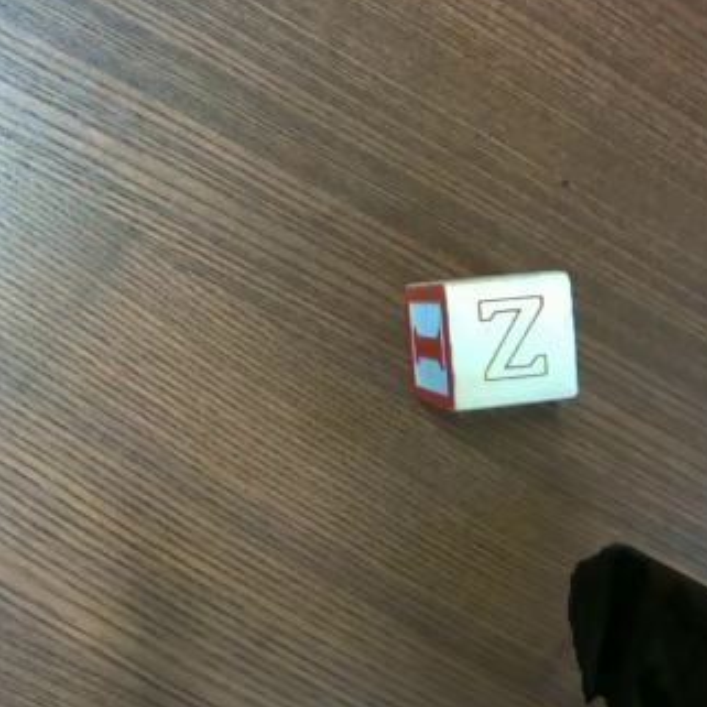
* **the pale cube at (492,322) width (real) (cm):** 3.7
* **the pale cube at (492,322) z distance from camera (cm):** 16.3
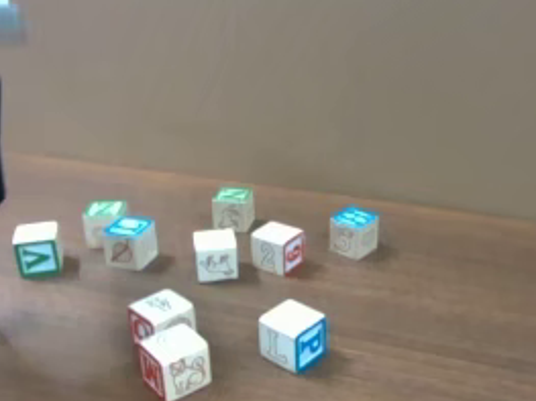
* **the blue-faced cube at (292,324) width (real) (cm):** 4.5
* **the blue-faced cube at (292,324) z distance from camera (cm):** 39.8
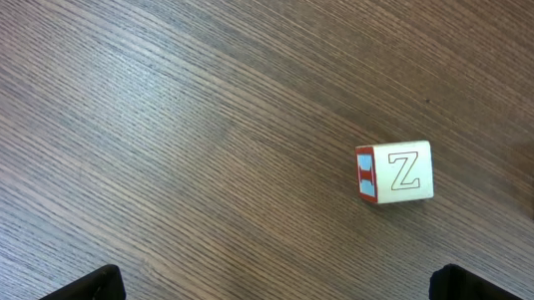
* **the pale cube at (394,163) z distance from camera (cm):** 16.3
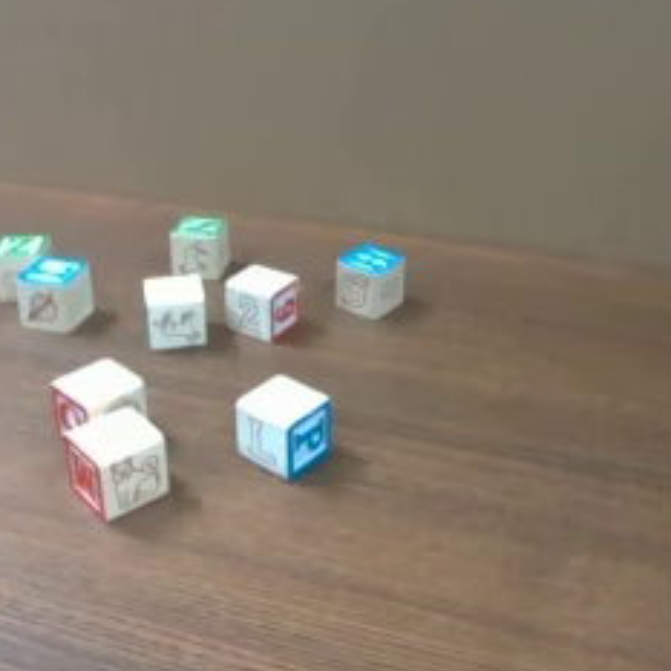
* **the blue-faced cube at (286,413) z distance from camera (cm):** 39.7
